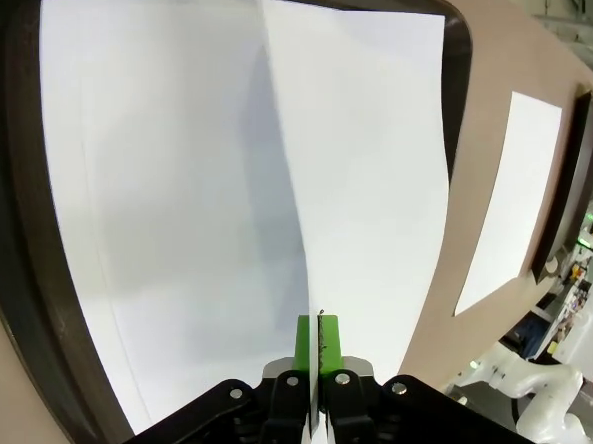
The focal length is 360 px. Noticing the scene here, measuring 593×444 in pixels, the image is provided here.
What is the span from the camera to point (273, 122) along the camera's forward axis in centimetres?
18.7

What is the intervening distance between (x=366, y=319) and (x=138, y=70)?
258mm

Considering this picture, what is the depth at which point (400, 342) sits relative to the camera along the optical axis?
373 millimetres

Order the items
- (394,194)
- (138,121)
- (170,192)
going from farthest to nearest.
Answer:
1. (394,194)
2. (170,192)
3. (138,121)

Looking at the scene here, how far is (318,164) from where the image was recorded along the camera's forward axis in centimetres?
20.5

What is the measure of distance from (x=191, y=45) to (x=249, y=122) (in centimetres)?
5.0

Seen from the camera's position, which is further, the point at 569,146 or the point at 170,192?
the point at 569,146

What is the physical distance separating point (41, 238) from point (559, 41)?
600mm

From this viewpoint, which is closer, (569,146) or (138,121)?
(138,121)

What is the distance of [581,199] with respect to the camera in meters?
0.687

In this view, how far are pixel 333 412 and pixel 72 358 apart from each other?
0.164 m

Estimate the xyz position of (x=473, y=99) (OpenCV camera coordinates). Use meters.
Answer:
(0.158, -0.112, 0.284)

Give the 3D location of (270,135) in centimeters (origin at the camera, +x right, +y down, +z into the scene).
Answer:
(-1.4, -4.6, 18.9)

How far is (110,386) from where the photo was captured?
189 mm

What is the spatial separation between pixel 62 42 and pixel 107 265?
0.357 feet

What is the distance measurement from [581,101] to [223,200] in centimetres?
64.3

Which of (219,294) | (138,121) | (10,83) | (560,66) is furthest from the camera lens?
(560,66)

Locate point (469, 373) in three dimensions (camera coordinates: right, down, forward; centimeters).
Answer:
(50.4, 43.9, 90.2)

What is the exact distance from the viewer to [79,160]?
139 mm

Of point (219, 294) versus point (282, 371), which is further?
point (219, 294)

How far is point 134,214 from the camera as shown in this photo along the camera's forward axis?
0.164 metres

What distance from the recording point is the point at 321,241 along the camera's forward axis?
9.13 inches

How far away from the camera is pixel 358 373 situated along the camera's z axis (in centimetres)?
10.6
